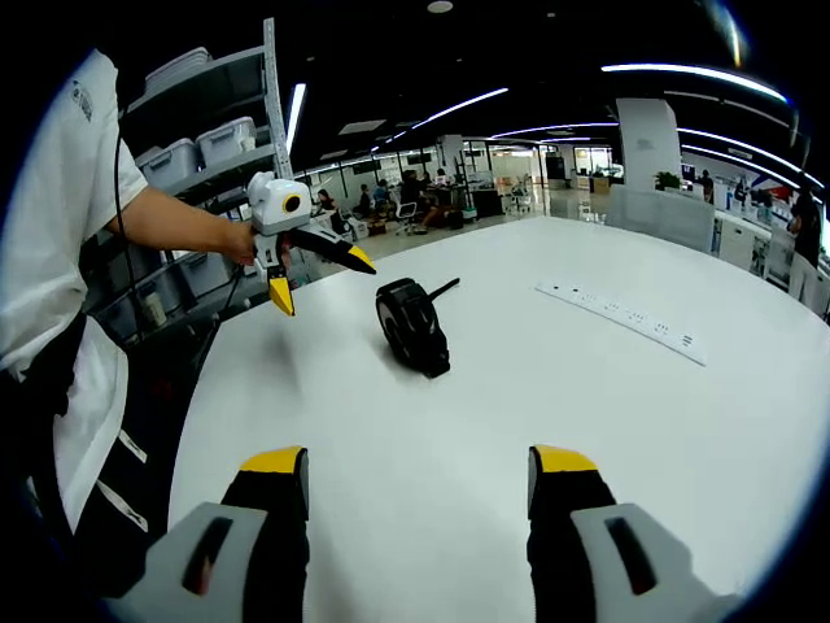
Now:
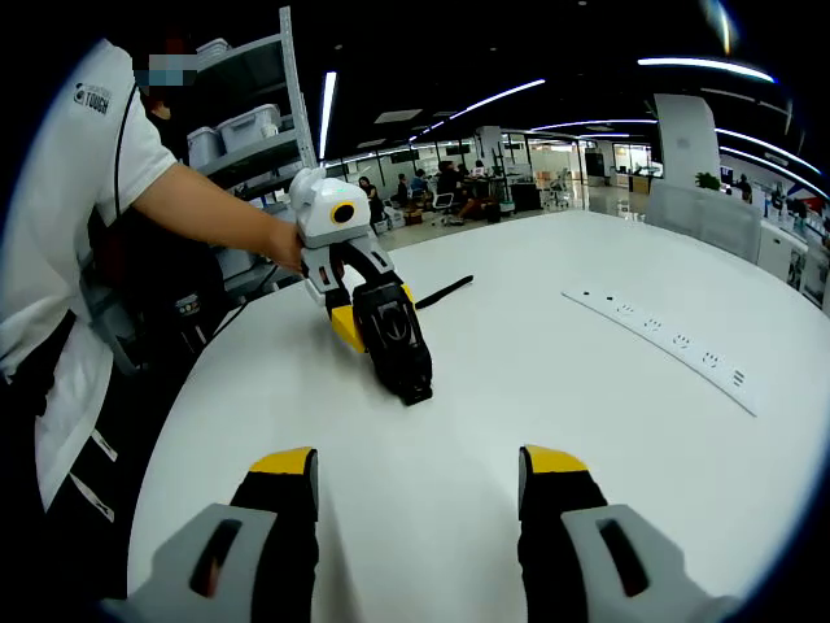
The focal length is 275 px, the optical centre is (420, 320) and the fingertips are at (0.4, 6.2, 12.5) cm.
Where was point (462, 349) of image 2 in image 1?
[453, 350]
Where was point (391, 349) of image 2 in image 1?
[416, 337]
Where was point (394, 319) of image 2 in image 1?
[421, 309]
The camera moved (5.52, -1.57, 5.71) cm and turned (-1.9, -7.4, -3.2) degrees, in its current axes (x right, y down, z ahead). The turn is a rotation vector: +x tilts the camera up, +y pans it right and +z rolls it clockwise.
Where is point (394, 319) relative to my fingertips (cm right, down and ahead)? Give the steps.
In image 1: (421, 309)
Lens distortion: small
Corrected for the turn = (421, 309) rotated by (1.9, 7.4, 3.2) degrees = (458, 301)
Parallax in x = 458 - 394 = 64 px
Pixels from centre = 458 - 420 = 38 px
Depth = (focal length * move right - pixels from centre * move ahead) / parallax = (275 * 5.52 - 38 * 5.71) / 64 = (1518 - 216.98) / 64 = 1301.02 / 64 = 20.3 cm
Right of the camera = (x - centre x) * depth / focal length = (394 - 420) * 20.3 / 275 = -1.9 cm
Down from the camera = (y - centre y) * depth / focal length = (319 - 320) * 20.3 / 275 = -0.1 cm
Offset = (right, down, depth) - fingertips = (-1.9, -0.1, 20.3) - (0.4, 6.2, 12.5) = (-2.3, -6.3, 7.8) cm
Between the fingers? no
